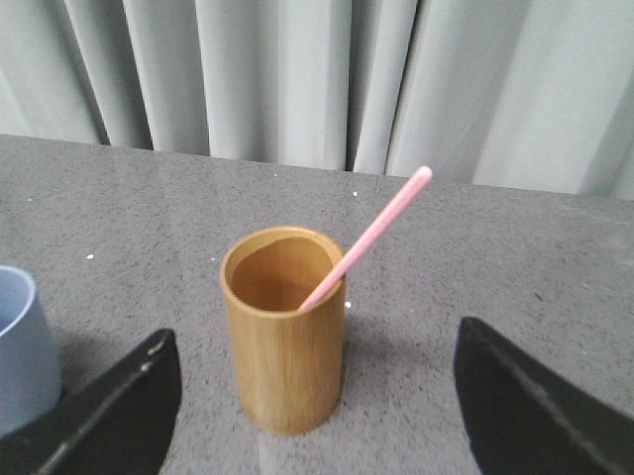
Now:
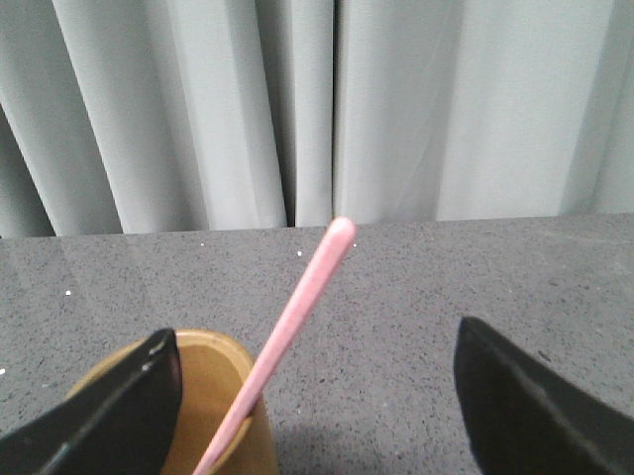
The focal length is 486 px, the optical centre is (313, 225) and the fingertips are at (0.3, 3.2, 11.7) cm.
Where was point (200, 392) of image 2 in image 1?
[296, 269]
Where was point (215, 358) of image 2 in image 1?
[313, 248]
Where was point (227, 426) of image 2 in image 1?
[327, 282]
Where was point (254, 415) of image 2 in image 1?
[343, 280]
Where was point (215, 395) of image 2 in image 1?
[306, 272]
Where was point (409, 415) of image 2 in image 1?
[428, 320]
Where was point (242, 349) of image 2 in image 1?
[335, 244]
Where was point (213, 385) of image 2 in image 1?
[306, 265]
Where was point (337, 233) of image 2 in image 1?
[423, 173]
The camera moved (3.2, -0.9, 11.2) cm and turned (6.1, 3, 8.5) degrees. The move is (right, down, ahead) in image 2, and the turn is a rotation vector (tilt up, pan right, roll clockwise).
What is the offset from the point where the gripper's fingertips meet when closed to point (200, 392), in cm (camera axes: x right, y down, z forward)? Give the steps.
Same point in image 1: (296, 269)
Lens distortion: small
Corrected for the turn = (296, 269) rotated by (-6.1, -3, -8.5) degrees = (281, 326)
Disparity in x = 281 − 200 = 81 px
Pixels from centre = 281 − 313 = -32 px
Depth = (focal length × move right − pixels from centre × move ahead) / disparity = (486 × 3.2 − (-32) × 11.2) / 81 = (1555.2 − (-358.4)) / 81 = 1913.6 / 81 = 23.6 cm
Right of the camera = (x − centre x) × depth / focal length = (200 − 313) × 23.6 / 486 = -5.5 cm
Down from the camera = (y − centre y) × depth / focal length = (392 − 225) × 23.6 / 486 = 8.1 cm
From the fingertips = (right, down, depth) − fingertips = (-5.5, 8.1, 23.6) − (0.3, 3.2, 11.7) = (-5.8, 4.9, 11.9) cm
Would closing now pinch that exact spot? no
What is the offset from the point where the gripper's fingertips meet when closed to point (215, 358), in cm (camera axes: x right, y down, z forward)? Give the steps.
Same point in image 1: (313, 248)
Lens distortion: small
Corrected for the turn = (313, 248) rotated by (-6.1, -3, -8.5) degrees = (295, 302)
Disparity in x = 295 − 215 = 80 px
Pixels from centre = 295 − 313 = -18 px
Depth = (focal length × move right − pixels from centre × move ahead) / disparity = (486 × 3.2 − (-18) × 11.2) / 80 = (1555.2 − (-201.6)) / 80 = 1756.8 / 80 = 22.0 cm
Right of the camera = (x − centre x) × depth / focal length = (215 − 313) × 22.0 / 486 = -4.4 cm
Down from the camera = (y − centre y) × depth / focal length = (358 − 225) × 22.0 / 486 = 6.0 cm
From the fingertips = (right, down, depth) − fingertips = (-4.4, 6.0, 22.0) − (0.3, 3.2, 11.7) = (-4.7, 2.8, 10.3) cm
Would closing now pinch that exact spot? no
